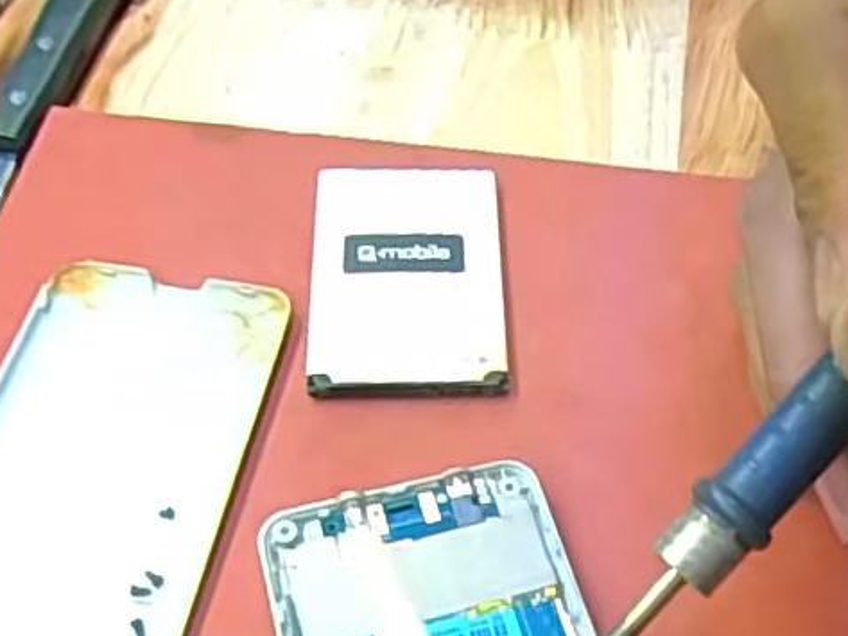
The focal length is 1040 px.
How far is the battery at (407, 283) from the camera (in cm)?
22.0
